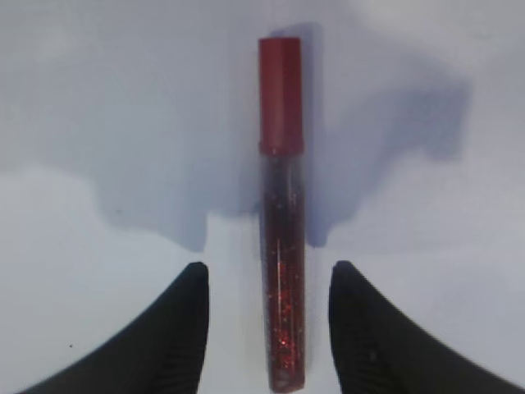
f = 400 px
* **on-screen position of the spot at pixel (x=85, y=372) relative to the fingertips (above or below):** below
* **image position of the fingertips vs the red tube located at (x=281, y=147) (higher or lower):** lower
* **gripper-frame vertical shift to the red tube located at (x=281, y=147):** 4.0 centimeters up
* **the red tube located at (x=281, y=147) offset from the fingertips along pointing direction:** 1.6 centimeters
